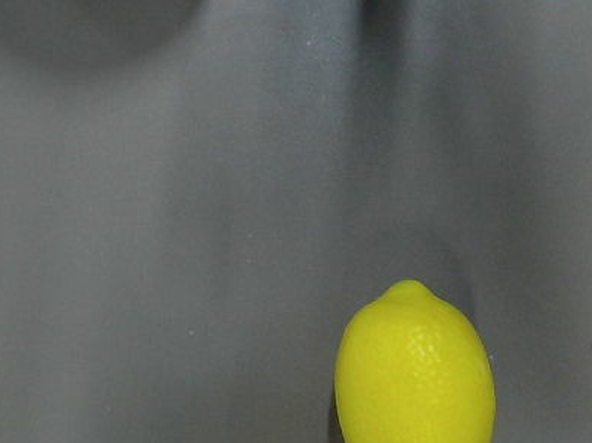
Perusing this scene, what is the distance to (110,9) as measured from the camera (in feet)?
1.18

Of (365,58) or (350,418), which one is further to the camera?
(365,58)

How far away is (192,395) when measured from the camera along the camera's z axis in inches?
13.02

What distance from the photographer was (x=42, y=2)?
14.22 inches

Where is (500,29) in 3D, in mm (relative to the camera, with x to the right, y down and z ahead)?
(101, -95, 350)

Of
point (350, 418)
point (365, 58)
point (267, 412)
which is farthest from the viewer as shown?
point (365, 58)

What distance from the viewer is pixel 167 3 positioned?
358 mm

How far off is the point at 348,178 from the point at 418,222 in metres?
0.04

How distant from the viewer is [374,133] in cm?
34.5

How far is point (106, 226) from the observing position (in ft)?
1.13

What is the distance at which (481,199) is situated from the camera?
1.111ft

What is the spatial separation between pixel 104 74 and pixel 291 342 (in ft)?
0.55

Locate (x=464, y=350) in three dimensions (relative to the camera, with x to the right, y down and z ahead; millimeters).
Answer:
(65, 50, 275)

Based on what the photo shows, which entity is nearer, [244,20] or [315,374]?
[315,374]

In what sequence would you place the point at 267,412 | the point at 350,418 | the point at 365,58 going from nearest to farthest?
the point at 350,418
the point at 267,412
the point at 365,58

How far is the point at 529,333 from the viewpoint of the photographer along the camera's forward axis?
0.33 meters

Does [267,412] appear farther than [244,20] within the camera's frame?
No

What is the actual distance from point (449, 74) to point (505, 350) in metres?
0.14

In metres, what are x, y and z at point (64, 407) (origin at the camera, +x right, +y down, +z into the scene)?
(-0.112, 0.090, 0.332)

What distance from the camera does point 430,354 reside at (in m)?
0.27

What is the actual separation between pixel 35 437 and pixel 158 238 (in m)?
0.11

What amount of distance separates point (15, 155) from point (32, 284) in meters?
0.07

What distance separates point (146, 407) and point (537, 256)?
0.650ft
